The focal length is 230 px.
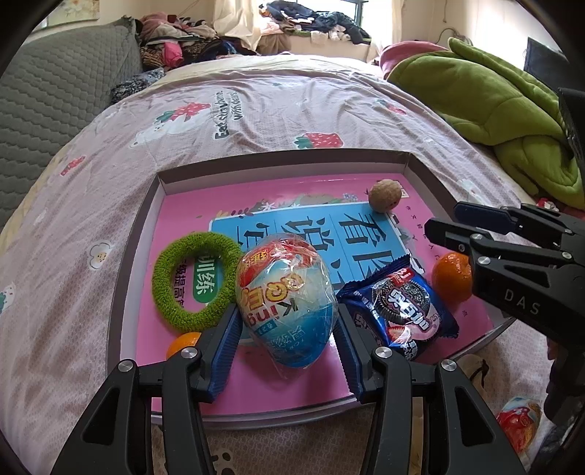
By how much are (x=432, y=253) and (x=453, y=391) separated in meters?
0.16

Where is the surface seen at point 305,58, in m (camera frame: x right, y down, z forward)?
(0.089, -1.060, 0.908)

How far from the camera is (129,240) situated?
5.87 inches

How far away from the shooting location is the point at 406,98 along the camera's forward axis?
0.42 m

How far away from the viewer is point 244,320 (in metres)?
0.11

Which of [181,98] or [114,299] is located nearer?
[114,299]

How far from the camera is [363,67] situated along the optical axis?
2.729ft

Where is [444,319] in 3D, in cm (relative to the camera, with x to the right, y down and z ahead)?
(9.8, 4.3, 11.3)

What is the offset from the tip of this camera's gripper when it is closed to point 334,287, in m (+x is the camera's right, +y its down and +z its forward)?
(0.033, -0.008, 0.028)

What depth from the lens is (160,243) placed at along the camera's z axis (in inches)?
7.08

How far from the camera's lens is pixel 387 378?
0.199ft

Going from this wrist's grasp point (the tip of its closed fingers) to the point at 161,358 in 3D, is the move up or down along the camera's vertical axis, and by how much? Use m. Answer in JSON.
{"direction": "down", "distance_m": 0.038}

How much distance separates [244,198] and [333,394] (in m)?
0.18

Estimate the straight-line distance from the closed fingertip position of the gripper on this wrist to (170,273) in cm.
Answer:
8.6

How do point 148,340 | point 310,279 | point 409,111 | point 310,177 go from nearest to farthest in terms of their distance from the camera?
point 310,279, point 148,340, point 310,177, point 409,111

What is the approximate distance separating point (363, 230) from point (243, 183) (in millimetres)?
129

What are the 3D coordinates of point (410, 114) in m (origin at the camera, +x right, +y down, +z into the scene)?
(0.281, -0.315, 0.395)

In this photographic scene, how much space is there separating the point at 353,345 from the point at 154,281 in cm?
13.0

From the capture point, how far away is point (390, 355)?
0.233 feet

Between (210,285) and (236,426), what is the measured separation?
0.336 feet

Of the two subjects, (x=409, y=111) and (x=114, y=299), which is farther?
(x=409, y=111)

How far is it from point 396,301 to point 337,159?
169 millimetres

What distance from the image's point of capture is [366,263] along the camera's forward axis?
17.1 cm

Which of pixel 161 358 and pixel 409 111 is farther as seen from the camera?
pixel 409 111

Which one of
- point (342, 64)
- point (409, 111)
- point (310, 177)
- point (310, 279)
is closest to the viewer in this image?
point (310, 279)

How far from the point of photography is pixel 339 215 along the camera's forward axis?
202mm

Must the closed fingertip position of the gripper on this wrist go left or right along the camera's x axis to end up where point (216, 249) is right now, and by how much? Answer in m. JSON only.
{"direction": "left", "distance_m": 0.053}
